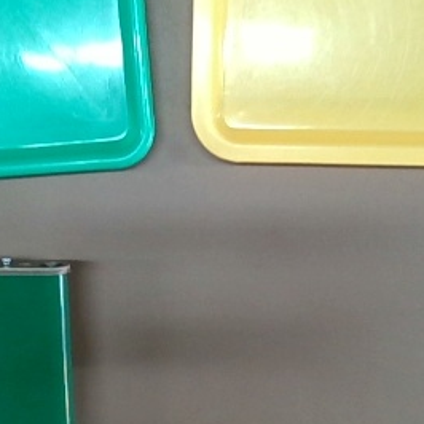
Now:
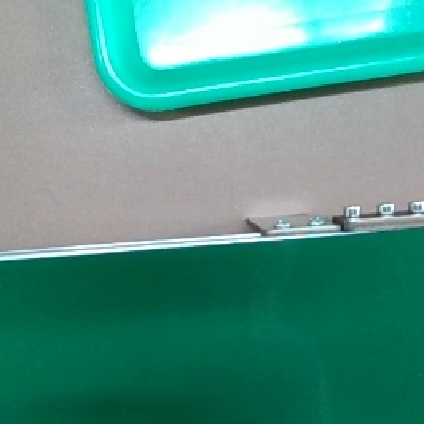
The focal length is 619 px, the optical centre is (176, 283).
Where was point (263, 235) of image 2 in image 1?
out of view
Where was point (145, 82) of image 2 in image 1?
out of view
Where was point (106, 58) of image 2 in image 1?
out of view
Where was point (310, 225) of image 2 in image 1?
out of view
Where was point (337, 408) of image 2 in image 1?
out of view
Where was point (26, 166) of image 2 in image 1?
out of view
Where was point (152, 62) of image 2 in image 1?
out of view
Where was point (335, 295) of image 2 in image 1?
out of view
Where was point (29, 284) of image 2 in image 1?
out of view
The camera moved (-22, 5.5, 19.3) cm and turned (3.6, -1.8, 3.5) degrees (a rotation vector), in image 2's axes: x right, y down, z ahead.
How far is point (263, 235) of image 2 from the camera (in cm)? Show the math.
In image 1: out of view, so can't triangulate
Depth by eye ≈ 27.0 cm
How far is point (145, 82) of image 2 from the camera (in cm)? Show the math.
In image 1: out of view, so can't triangulate
Depth by eye ≈ 30.7 cm
